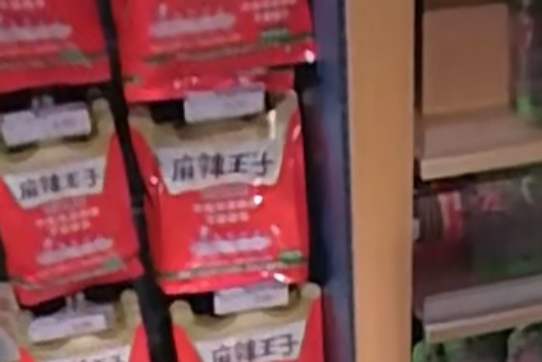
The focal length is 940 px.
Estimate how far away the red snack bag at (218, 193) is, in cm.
146.2
